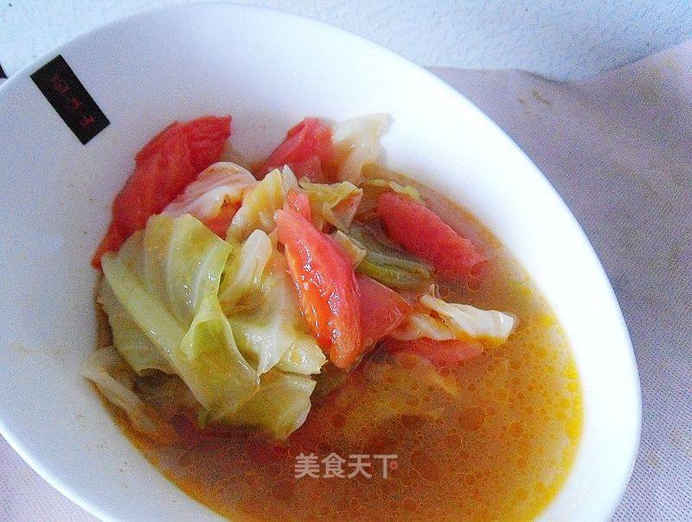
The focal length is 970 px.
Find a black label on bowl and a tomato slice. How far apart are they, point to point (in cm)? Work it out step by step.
Black label on bowl: pixel (70, 99), depth: about 31.3 cm
Tomato slice: pixel (323, 286), depth: about 30.3 cm
Difference across the image: about 10.2 cm
Depth difference = 31.3 - 30.3 = 1.0 cm
Straight-line distance = sqrt(difference across the image^2 + depth difference^2) = sqrt(10.2^2 + 1.0^2) = 10.2 cm
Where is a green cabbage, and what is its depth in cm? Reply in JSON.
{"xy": [183, 306], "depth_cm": 30.7}
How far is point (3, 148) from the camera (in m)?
0.296
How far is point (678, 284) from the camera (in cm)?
37.6
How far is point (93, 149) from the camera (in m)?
0.324
